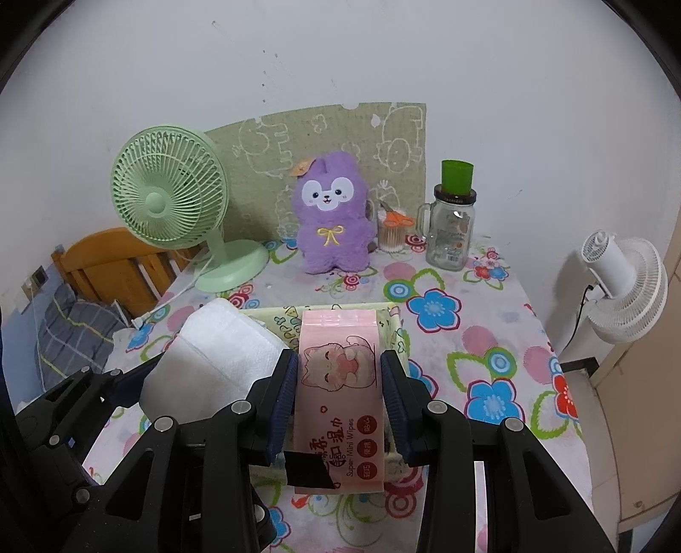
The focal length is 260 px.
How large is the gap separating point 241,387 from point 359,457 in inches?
2.46

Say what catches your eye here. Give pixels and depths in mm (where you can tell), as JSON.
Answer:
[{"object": "box", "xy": [396, 328], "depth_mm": 228}, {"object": "white fan", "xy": [622, 289]}, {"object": "white pack", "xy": [217, 353], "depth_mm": 119}]

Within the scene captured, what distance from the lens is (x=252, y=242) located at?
54.8 cm

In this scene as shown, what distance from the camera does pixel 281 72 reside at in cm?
35.2

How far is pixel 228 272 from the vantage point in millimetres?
470

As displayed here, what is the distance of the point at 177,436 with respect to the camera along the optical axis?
0.06 m

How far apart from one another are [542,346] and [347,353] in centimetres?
33.5

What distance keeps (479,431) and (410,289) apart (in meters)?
0.35

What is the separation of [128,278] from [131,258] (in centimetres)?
9.4

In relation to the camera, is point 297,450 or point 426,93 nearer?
point 297,450

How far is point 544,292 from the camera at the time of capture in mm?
598

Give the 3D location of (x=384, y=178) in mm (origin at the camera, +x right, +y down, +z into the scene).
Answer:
(92, -223, 480)

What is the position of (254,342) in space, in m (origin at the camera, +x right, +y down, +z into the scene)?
(-0.041, 0.025, 0.123)

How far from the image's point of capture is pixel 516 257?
547 millimetres

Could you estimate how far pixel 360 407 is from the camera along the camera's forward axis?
4.21 inches

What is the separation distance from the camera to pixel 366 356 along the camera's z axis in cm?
11.9

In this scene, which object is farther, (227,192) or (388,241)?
(388,241)

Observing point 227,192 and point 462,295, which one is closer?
point 227,192
